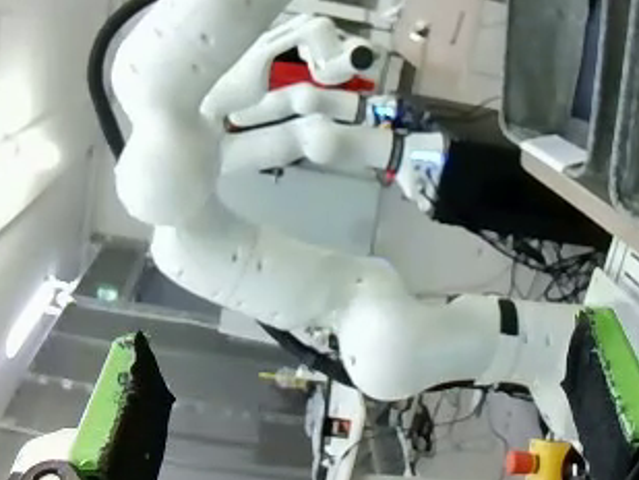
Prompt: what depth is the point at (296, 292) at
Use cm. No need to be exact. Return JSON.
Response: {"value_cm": 85}

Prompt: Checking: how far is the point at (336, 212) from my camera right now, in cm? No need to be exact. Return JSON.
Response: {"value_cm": 472}

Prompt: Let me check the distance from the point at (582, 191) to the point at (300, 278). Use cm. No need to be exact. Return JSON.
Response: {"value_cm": 32}

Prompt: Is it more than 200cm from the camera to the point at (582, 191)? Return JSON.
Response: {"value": false}

